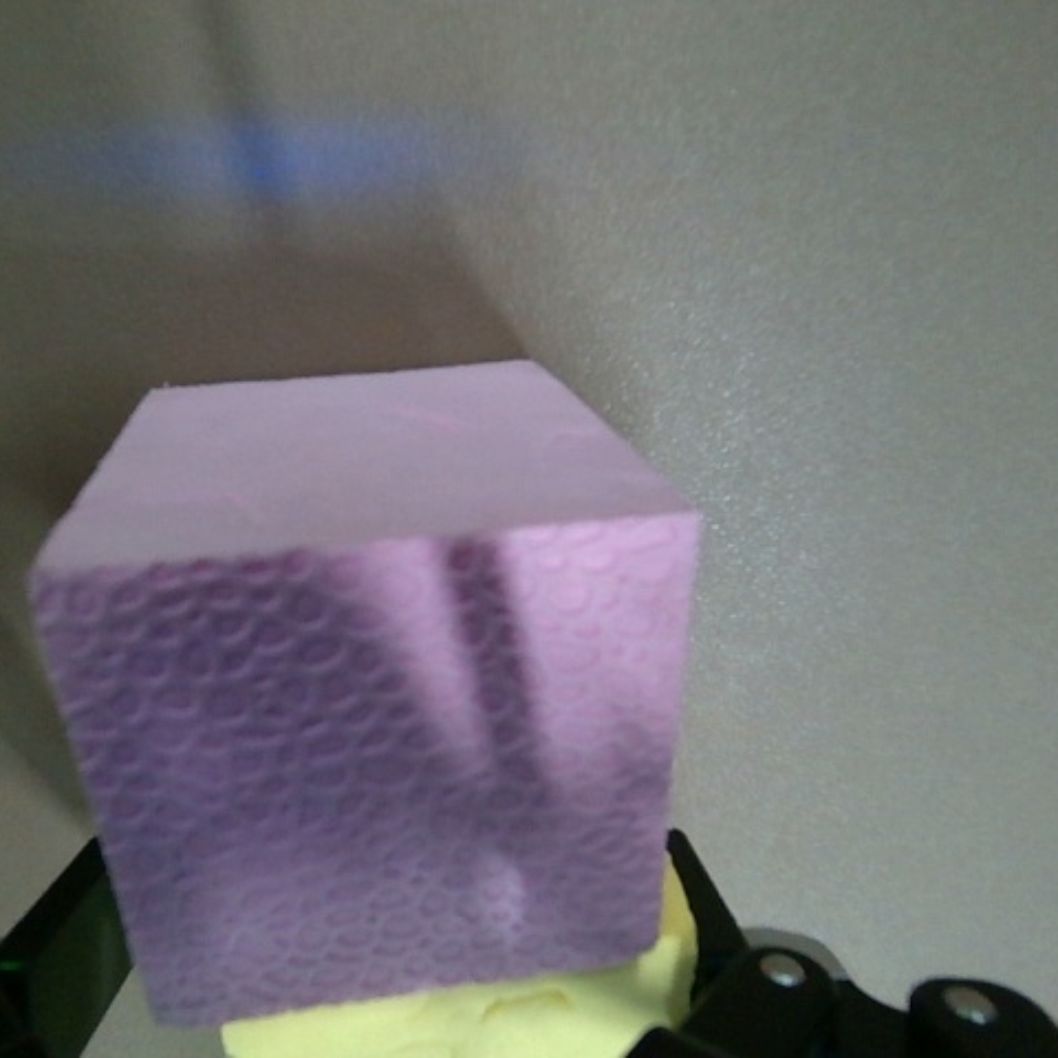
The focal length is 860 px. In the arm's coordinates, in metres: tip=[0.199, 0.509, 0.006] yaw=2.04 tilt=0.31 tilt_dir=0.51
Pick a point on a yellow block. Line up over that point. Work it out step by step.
Yellow block: pixel (446, 1017)
Where the gripper would land: (394, 802)
Offset right in the picture ≈ 0.010 m
Offset up in the picture ≈ 0.020 m (as if seen from straight overhead; perspective puts the point's pixel below the landing spot)
Picture right, in the arm's axes = (cos(yaw), sin(yaw)) = (cos(2.04), sin(2.04)) = (-0.452, 0.892)
Picture up, in the arm's axes = (-sin(yaw), cos(yaw)) = (-0.892, -0.452)
Move = offset right × picture right + offset up × picture up = 0.010 × (-0.452, 0.892) + 0.020 × (-0.892, -0.452) = (-0.022, 0.000) m
New position = tip + move = (0.199, 0.509) + (-0.022, 0.000) = (0.177, 0.509) m
Length of the move = √((-0.022)² + 0.000²) = 0.022 m
Lined up before the move (within 0.02 m)? 0.022 ≥ 0.02, so no
